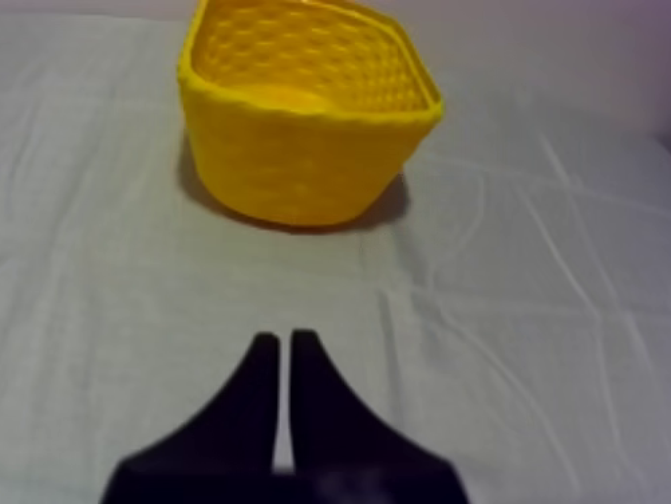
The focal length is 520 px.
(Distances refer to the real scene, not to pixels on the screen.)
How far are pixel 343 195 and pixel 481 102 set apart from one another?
0.335 metres

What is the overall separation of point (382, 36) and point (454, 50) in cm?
22.1

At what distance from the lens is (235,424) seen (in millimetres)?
82

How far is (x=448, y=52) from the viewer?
2.052 ft

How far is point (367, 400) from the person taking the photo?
0.294 metres

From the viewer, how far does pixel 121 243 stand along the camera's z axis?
0.326 m

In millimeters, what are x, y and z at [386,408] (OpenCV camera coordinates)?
(30, 91, 295)

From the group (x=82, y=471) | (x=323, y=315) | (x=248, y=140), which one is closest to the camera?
(x=82, y=471)

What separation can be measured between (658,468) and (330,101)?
432 millimetres

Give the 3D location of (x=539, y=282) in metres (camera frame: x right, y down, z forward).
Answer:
(0.168, 0.025, 0.405)

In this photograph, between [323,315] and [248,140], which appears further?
[323,315]

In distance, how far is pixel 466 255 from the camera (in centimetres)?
40.3

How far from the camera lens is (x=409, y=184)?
445 mm

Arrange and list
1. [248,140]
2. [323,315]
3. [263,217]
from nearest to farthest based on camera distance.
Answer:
[248,140] < [323,315] < [263,217]

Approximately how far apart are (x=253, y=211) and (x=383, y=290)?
10.5cm

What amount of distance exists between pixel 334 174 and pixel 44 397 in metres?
0.221

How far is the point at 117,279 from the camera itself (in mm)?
306

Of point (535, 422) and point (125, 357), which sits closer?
point (125, 357)

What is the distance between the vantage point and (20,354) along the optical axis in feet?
0.830

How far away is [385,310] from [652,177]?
0.505 metres

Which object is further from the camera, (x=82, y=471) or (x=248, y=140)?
(x=248, y=140)

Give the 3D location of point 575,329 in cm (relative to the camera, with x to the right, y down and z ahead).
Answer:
(19.1, 6.1, 38.0)

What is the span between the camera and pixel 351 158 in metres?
0.322
